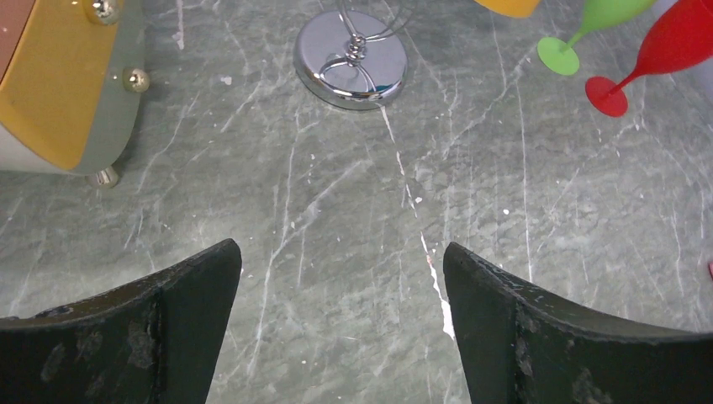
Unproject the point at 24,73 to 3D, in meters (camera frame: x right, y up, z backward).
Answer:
(-0.182, 0.072, -0.198)

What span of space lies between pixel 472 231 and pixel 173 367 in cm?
36.9

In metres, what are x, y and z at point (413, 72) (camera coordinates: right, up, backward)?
(0.077, 0.176, -0.485)

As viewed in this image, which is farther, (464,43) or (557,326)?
(464,43)

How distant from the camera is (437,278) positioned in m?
0.385

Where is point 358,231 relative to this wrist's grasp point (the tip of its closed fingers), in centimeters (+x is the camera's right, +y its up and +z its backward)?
(0.9, -1.2, -23.5)

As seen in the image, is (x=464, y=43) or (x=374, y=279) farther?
(x=464, y=43)

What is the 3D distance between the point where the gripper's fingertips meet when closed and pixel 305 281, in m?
0.217

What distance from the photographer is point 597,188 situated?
483 mm

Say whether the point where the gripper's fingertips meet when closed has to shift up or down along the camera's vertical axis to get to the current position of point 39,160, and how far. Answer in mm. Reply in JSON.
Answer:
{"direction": "up", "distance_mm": 45}

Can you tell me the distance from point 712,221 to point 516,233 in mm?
324

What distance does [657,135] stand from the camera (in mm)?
551

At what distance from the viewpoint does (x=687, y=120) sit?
0.580 meters

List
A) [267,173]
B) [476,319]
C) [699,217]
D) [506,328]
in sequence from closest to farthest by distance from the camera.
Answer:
[506,328]
[476,319]
[267,173]
[699,217]

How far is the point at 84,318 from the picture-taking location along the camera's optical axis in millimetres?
70

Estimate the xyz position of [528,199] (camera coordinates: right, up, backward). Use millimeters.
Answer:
(215, 7, -450)

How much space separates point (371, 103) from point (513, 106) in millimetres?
211

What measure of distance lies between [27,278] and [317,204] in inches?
10.16

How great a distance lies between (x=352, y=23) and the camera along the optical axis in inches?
16.57

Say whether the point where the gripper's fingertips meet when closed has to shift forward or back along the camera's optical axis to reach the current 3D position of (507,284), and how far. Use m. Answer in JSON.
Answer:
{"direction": "back", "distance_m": 0.051}

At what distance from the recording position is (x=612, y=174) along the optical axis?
49.8cm

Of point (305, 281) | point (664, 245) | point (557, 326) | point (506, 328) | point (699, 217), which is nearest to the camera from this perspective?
point (557, 326)

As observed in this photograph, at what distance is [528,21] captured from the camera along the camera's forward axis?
0.585 meters

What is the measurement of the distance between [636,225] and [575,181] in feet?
0.322

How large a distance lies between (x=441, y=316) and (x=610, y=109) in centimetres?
43.3

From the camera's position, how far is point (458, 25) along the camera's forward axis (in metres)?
0.541
